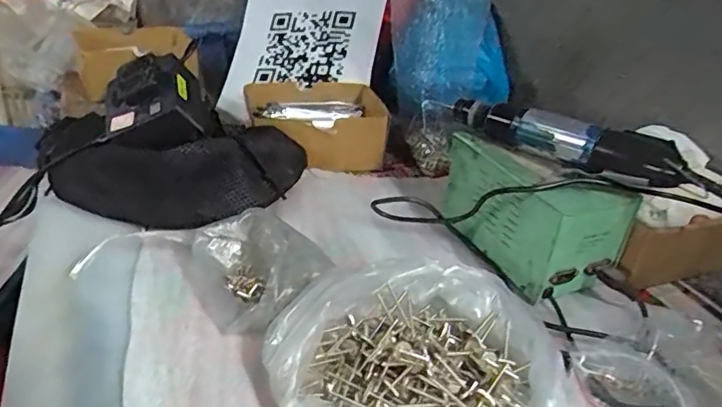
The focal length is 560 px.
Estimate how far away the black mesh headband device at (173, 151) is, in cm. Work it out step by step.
Edges: (37, 156), (307, 156)
Actual span parallel to the image plane ≈ 27.3 cm
Span in pixels = 307 - 37 = 270 px
Depth = focal length × actual span / span in pixels = 560 × 27.3 / 270 = 56.6 cm
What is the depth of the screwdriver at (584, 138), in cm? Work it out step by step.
Edges: (452, 111), (685, 168)
Actual span parallel to the image plane ≈ 21.7 cm
Span in pixels = √((685 - 452)² + (168 - 111)²) = 240 px
Depth = focal length × actual span / span in pixels = 560 × 21.7 / 240 = 50.6 cm
